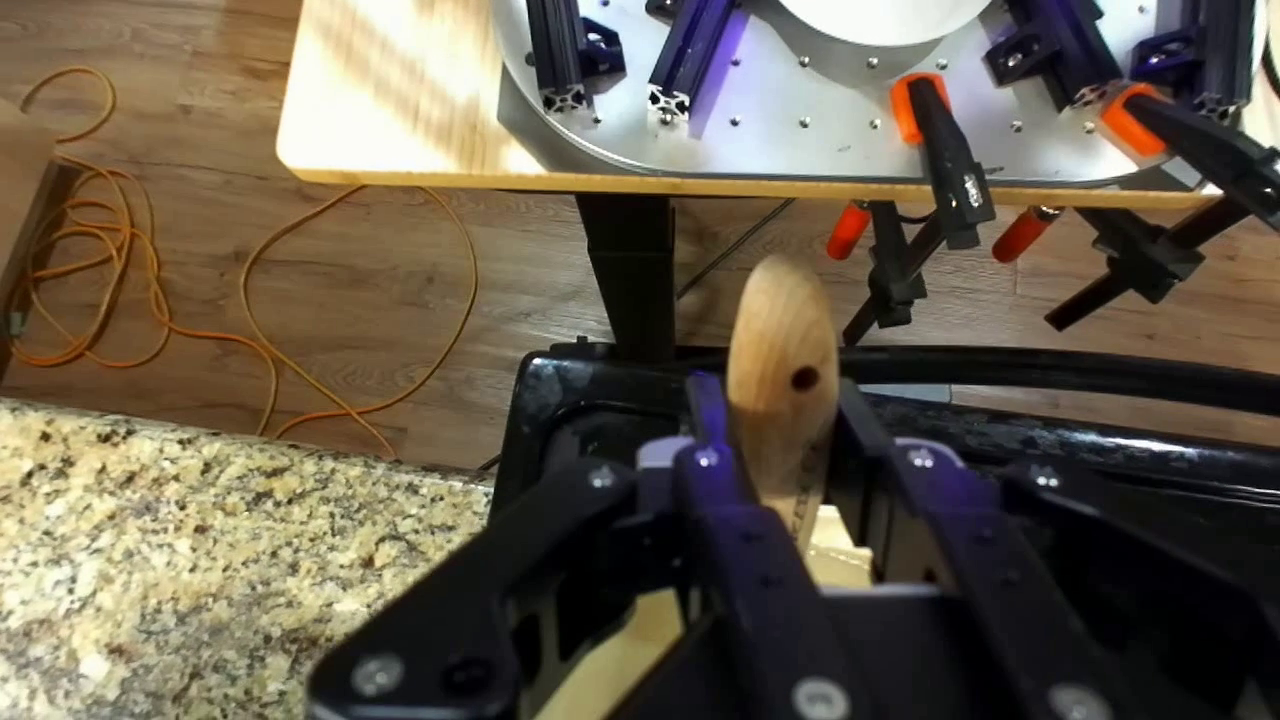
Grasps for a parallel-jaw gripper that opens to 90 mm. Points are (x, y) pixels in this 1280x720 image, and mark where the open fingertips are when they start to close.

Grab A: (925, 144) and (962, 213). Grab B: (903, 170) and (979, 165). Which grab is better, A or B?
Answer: B

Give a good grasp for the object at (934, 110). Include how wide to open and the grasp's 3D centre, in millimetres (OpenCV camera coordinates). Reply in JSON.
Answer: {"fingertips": [[897, 204], [1003, 199]], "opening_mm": 56, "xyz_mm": [166, -86, 398]}

